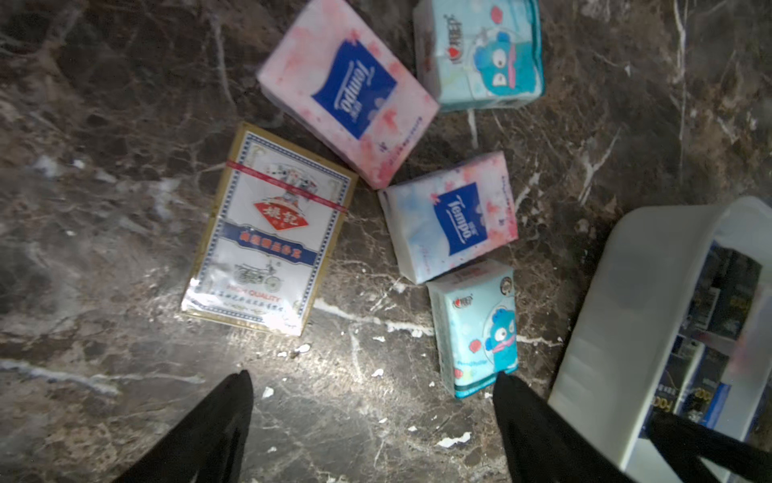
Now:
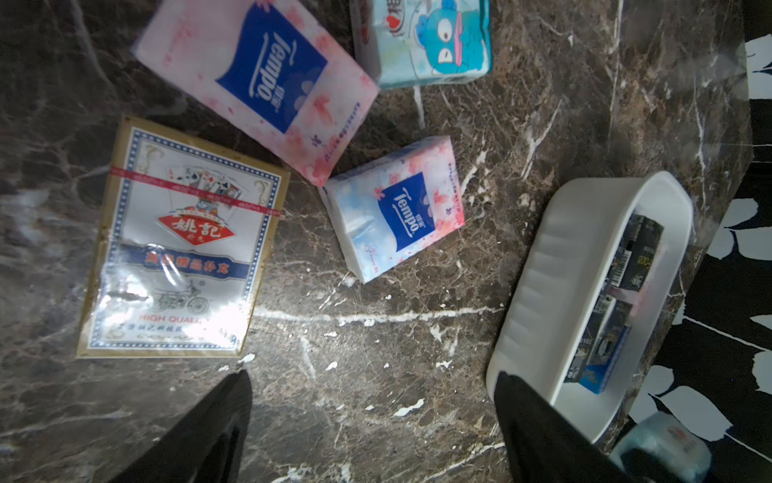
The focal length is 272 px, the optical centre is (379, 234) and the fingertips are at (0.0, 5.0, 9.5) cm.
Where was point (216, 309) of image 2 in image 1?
[286, 290]
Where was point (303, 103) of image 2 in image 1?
[375, 115]
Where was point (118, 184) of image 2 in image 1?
[230, 174]
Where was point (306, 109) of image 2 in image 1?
[377, 120]
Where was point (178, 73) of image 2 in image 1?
[285, 90]
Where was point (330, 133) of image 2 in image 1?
[395, 142]
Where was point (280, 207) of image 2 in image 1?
[346, 206]
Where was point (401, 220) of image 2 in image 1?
[454, 225]
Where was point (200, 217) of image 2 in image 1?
[284, 206]
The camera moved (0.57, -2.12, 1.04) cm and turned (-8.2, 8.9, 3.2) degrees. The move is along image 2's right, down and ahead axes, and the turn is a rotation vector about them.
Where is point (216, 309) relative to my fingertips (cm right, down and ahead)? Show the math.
Same point in image 1: (286, 290)
Lens distortion: small
With the camera's turn undone = (286, 290) rotated by (8.2, -8.9, -3.2) degrees = (241, 259)
Parallax in y = 259 - 309 = -50 px
Pixels from centre = 259 - 234 = 25 px
Depth = (focal length × move down - pixels from centre × move ahead) / parallax = (272 × (-2.12) - 25 × 1.04) / (-50) = (-576.64 - 26) / (-50) = -602.64 / (-50) = 12.1 cm
Right of the camera ≈ -7.3 cm
Down from the camera ≈ 3.1 cm
From the fingertips = (right, down, depth) - fingertips = (-7.3, 3.1, 12.1) - (0.0, 5.0, 9.5) = (-7.3, -1.9, 2.6) cm
If I closed now, would that point be between the fingertips? no
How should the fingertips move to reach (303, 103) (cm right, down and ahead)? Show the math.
Same point in image 1: (375, 115)
Lens distortion: small
With the camera's turn undone = (375, 115) rotated by (8.2, -8.9, -3.2) degrees = (322, 64)
Parallax in y = 64 - 103 = -39 px
Pixels from centre = 64 - 234 = -170 px
Depth = (focal length × move down - pixels from centre × move ahead) / parallax = (272 × (-2.12) - (-170) × 1.04) / (-39) = (-576.64 - (-176.8)) / (-39) = -399.84 / (-39) = 10.3 cm
Right of the camera ≈ -2.9 cm
Down from the camera ≈ -4.7 cm
From the fingertips = (right, down, depth) - fingertips = (-2.9, -4.7, 10.3) - (0.0, 5.0, 9.5) = (-2.9, -9.7, 0.8) cm
If I closed now, would that point be between the fingertips? no
